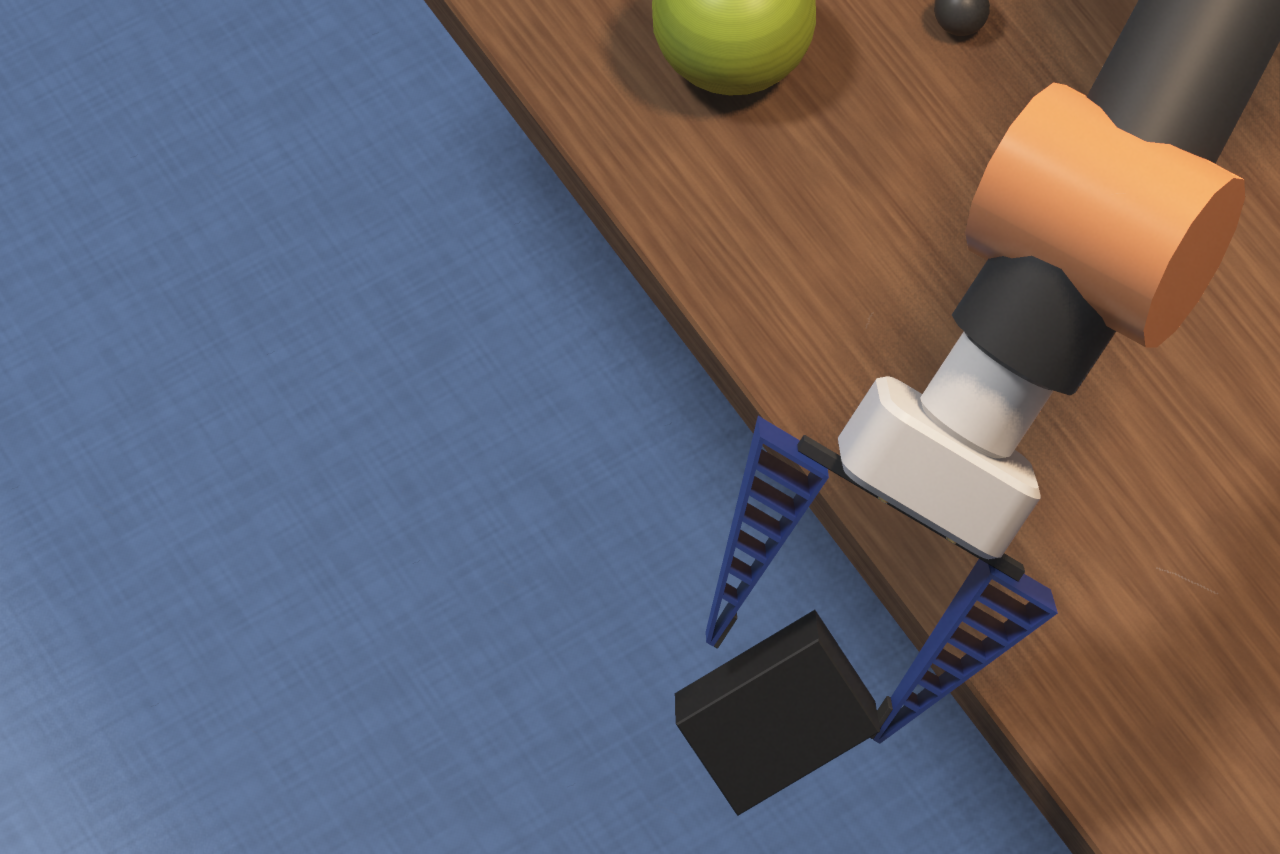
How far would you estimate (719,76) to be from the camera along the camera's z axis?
207.4 centimetres

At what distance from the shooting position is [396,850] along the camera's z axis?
2626mm

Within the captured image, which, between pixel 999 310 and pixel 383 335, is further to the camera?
pixel 383 335

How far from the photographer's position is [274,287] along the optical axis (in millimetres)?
2849

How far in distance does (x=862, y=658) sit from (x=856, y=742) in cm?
86.4

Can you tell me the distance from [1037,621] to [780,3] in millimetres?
391

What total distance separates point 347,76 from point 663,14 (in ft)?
2.920

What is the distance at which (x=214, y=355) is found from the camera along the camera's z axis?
2.822 meters

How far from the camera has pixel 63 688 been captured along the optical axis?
2693mm

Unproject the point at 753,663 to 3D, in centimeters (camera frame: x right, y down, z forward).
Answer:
(4.9, 10.1, 183.2)

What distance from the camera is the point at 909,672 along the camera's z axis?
184.2 cm

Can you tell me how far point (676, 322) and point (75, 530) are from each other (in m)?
0.794

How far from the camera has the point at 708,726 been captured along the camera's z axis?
1.822 meters

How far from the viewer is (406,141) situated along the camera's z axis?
9.543 feet

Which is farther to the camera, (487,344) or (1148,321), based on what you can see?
(487,344)

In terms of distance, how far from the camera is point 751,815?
2.631 m

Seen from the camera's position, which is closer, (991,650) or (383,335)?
(991,650)

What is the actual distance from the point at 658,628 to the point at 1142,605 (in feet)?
2.556

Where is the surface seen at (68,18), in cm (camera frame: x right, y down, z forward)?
(-39.7, -28.3, 297.3)

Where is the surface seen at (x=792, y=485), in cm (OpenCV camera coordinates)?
(6.4, 2.5, 179.8)

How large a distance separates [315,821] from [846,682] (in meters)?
0.881
